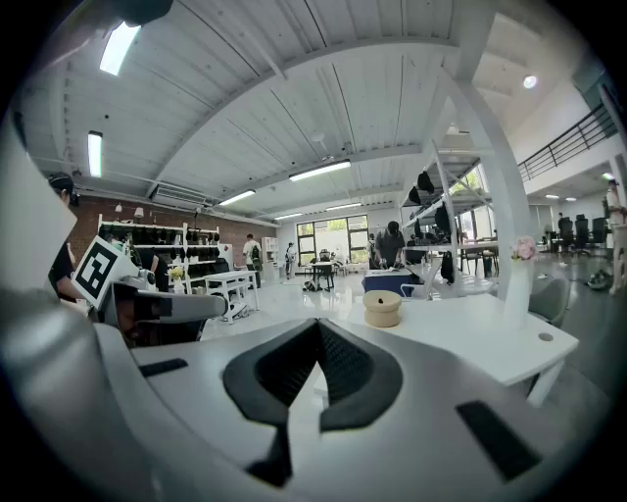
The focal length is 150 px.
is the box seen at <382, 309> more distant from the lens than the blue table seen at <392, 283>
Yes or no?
No.
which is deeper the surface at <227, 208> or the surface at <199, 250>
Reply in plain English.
It's the surface at <227, 208>.
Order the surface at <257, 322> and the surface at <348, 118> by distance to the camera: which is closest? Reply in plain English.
The surface at <348, 118> is nearer.
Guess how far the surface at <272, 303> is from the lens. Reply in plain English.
I'd estimate 3.12 m.
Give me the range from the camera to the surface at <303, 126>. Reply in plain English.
About 1.83 m from the camera.
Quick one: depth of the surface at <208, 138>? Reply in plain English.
1.67 m from the camera.
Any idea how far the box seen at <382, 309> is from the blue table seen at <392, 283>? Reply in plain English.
Roughly 1.65 m in a straight line.
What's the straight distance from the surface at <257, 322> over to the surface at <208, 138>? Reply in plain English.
approx 3.04 m
